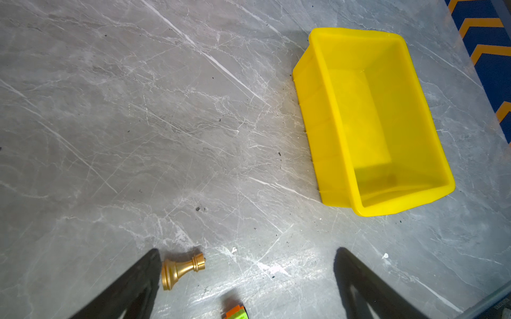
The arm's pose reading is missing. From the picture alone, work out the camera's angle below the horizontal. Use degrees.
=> 70
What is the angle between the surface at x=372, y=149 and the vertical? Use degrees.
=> 88
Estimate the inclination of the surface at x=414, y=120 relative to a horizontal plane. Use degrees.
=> 89
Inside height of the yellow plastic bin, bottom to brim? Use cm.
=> 7.3
